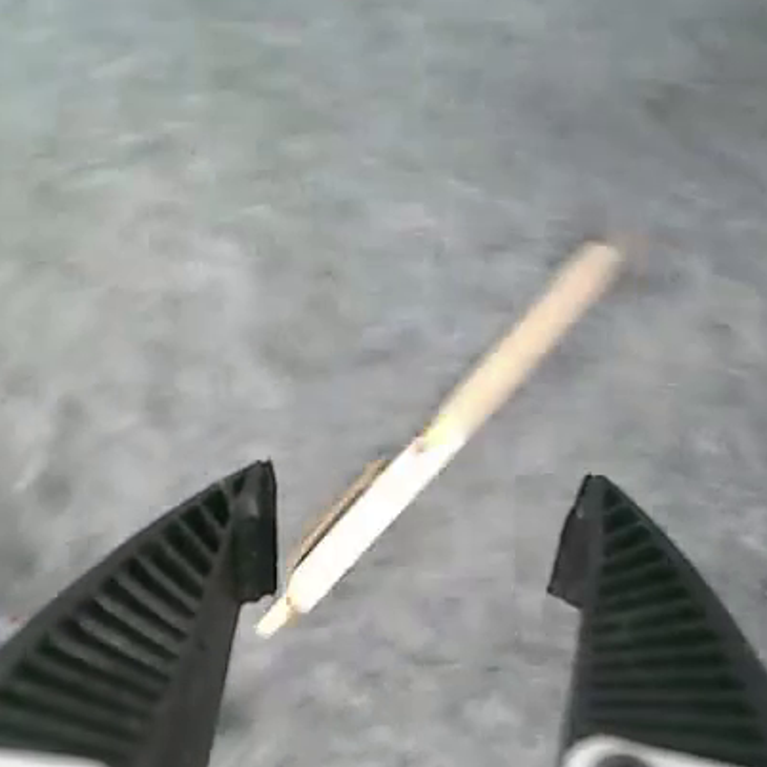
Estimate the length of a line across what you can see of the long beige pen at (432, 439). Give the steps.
Actual size ≈ 14.6 cm
Edges: (256, 629), (615, 245)
Apparent size = √((615 - 256)² + (629 - 245)²) = 526 px
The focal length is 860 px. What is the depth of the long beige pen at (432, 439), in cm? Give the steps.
Depth = focal length × actual size / apparent size = 860 × 14.6 / 526 = 23.9 cm
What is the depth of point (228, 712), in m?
0.247
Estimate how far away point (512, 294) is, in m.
0.233
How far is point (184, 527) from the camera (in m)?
0.117
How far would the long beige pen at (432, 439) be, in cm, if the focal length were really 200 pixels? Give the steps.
Depth = focal length × actual size / apparent size = 200 × 14.6 / 526 = 5.6 cm
